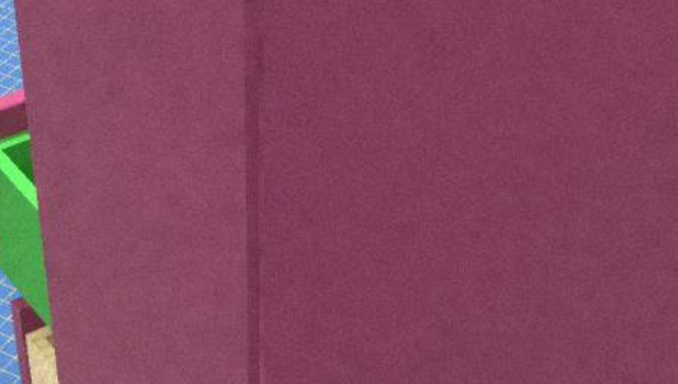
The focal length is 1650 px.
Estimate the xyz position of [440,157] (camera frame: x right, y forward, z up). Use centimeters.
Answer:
(4.1, 66.8, 1.4)

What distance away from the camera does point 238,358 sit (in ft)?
2.220

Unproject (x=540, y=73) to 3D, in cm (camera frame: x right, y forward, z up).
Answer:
(8.3, 67.9, 4.9)

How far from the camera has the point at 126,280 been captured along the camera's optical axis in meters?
0.751

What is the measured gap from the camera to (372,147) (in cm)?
63.9

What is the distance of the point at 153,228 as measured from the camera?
0.702 m

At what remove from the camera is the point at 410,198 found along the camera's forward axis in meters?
0.671

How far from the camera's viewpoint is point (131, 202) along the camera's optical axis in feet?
2.338

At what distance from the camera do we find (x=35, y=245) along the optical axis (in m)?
0.902

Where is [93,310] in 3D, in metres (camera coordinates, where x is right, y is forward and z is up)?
(-0.119, 0.804, -0.058)

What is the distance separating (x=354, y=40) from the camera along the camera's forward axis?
0.600m

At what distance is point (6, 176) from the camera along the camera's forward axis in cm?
90.1
